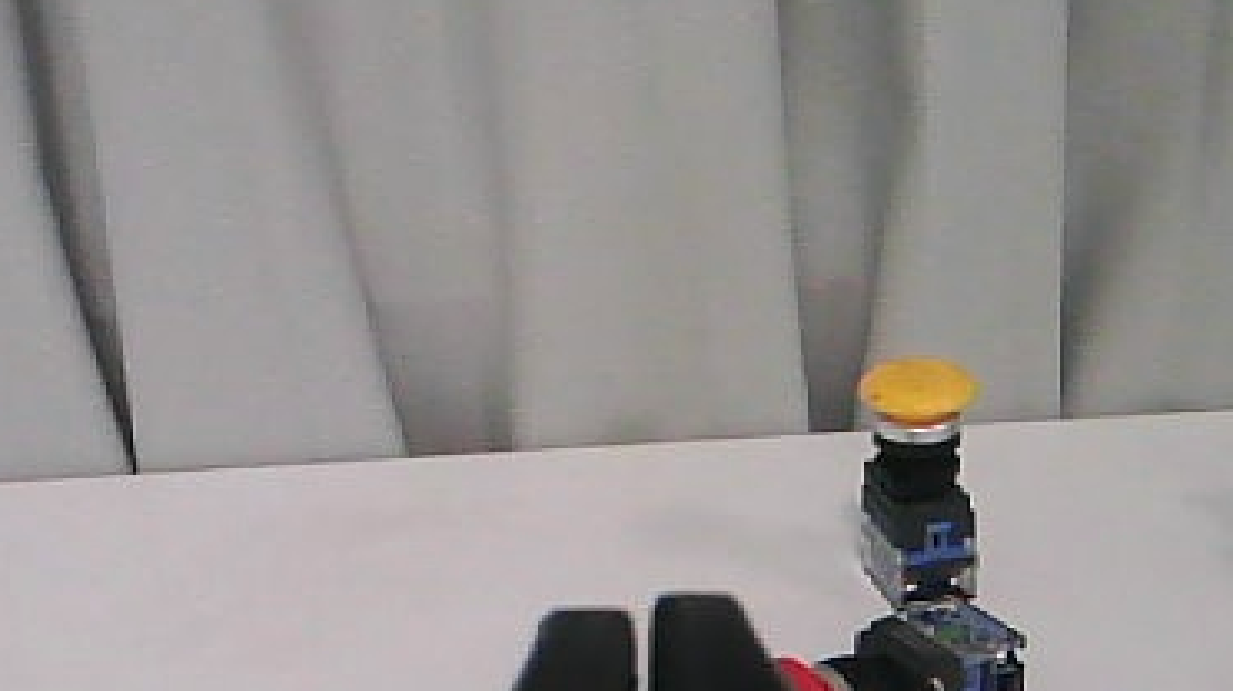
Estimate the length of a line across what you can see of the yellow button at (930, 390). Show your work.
Real size ≈ 3.7 cm
Endpoints: (862, 398), (975, 385)
Size in pixels = sqrt((975 - 862)^2 + (398 - 385)^2) = 114 px
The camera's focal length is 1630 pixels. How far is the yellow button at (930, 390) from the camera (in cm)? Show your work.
Depth = focal length * real size / size in pixels = 1630 * 3.7 / 114 = 52.9 cm
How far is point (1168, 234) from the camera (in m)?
0.649
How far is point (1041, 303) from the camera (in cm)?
66.3
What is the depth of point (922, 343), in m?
0.664
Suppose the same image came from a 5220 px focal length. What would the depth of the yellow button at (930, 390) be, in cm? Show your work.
Depth = focal length * real size / size in pixels = 5220 * 3.7 / 114 = 169.4 cm
